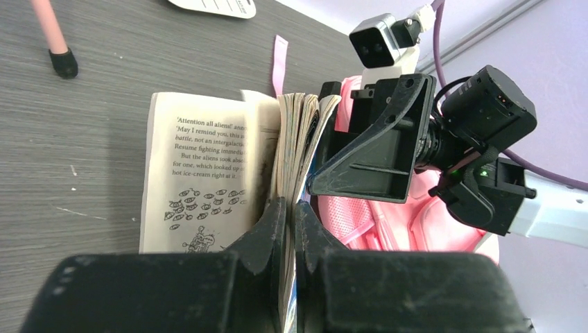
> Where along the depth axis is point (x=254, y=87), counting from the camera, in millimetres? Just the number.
450
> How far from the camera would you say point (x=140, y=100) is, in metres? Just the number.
0.332
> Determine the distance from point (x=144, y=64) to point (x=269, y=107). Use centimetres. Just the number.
26.5
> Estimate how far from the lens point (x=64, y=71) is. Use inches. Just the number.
11.2
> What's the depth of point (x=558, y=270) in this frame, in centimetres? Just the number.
67.6
